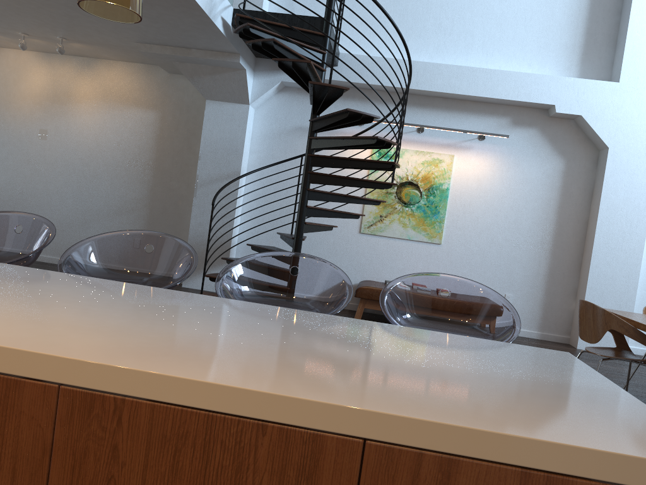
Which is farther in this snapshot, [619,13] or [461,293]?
[619,13]

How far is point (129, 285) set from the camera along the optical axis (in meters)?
1.90

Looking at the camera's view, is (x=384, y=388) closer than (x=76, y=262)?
Yes

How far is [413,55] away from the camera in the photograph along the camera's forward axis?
7.48m

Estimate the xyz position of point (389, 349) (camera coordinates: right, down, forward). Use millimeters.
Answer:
(173, 278, 1456)

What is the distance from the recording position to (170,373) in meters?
1.00

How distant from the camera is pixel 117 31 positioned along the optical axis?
6485mm

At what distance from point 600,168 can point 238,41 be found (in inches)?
188

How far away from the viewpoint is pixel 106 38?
268 inches

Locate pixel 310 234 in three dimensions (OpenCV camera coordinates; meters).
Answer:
(-0.17, -0.11, 7.69)

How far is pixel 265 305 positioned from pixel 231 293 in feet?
1.19

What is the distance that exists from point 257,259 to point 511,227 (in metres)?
5.78

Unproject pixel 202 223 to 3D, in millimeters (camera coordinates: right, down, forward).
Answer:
(-1621, -251, 7547)

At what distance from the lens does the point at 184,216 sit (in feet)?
25.8

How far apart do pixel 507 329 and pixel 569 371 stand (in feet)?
1.92

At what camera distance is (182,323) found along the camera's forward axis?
1428 millimetres

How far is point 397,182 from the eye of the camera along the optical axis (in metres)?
7.54

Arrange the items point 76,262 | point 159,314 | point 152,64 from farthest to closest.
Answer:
point 152,64
point 76,262
point 159,314

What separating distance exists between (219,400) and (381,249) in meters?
6.68

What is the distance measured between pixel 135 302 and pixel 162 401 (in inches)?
26.2

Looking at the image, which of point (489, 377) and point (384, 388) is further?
point (489, 377)

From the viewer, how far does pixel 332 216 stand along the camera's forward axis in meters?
6.53

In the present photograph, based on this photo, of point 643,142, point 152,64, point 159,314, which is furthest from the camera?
point 152,64
